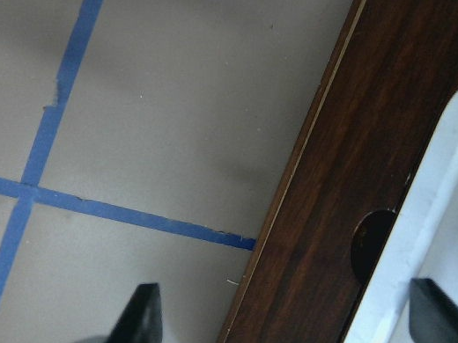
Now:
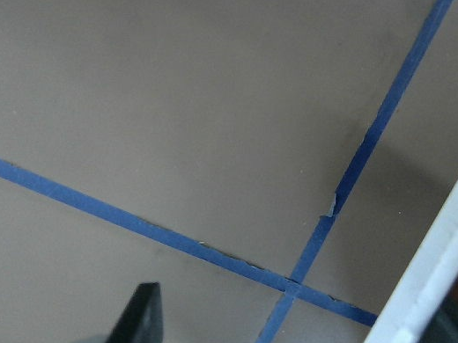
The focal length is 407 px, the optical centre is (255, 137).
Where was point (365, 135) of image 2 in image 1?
[80, 9]
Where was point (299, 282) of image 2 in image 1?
[35, 185]
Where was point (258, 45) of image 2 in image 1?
out of view
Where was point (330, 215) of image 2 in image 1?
[55, 104]
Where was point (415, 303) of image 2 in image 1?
moved
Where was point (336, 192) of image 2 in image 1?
[56, 78]
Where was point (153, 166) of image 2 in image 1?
out of view
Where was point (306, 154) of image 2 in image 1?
[9, 34]
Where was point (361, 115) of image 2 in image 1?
out of view
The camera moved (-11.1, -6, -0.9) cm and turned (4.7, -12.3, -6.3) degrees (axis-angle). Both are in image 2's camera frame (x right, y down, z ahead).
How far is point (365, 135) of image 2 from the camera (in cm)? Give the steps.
Same point in image 1: (80, 9)
Lens distortion: small
Without the rotation = (80, 9) rotated by (-4.7, 12.3, 6.3) degrees = (190, 39)
Shift in x = 190 - 365 = -175 px
Pixels from centre = 190 - 255 = -65 px
Depth = (focal length * move right - pixels from centre * move ahead) / shift = (407 * (-11.1) - (-65) * (-0.9)) / (-175) = (-4517.7 - 58.5) / (-175) = -4576.2 / (-175) = 26.1 cm
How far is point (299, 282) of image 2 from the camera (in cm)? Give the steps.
Same point in image 1: (35, 185)
Lens distortion: small
Without the rotation = (35, 185) rotated by (-4.7, 12.3, 6.3) degrees = (131, 196)
Shift in x = 131 - 299 = -168 px
Pixels from centre = 131 - 255 = -124 px
Depth = (focal length * move right - pixels from centre * move ahead) / shift = (407 * (-11.1) - (-124) * (-0.9)) / (-168) = (-4517.7 - 111.6) / (-168) = -4629.3 / (-168) = 27.6 cm
